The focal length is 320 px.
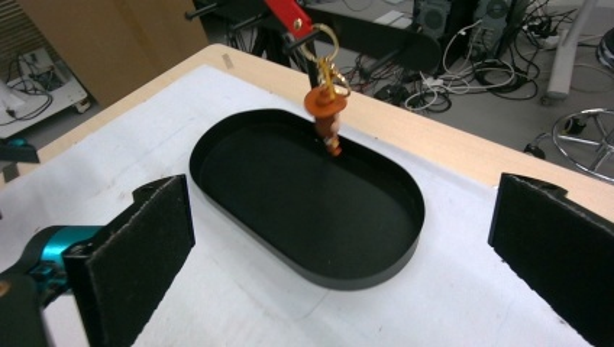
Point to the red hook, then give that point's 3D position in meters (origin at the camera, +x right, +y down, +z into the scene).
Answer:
(290,16), at (-0.012, -0.119, 0.239)

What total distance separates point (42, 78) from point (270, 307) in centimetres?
221.8

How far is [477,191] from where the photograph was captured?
336 millimetres

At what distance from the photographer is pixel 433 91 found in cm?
142.7

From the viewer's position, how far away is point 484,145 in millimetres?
401

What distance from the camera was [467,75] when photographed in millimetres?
1477

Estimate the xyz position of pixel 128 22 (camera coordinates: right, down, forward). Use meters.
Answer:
(-0.898, -0.760, 1.572)

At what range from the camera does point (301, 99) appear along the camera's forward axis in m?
0.503

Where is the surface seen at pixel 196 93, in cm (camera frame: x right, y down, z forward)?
(-19.2, -13.9, 54.7)

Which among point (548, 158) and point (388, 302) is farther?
point (548, 158)

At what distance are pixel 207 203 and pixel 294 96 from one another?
23.0cm

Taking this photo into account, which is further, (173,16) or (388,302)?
(173,16)

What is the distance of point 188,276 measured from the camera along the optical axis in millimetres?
320

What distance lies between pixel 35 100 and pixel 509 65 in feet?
8.088

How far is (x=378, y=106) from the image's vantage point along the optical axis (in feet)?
1.572

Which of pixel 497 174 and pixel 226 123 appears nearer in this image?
pixel 497 174

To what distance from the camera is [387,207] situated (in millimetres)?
337

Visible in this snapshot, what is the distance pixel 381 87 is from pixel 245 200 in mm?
1301

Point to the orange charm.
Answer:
(327,114)
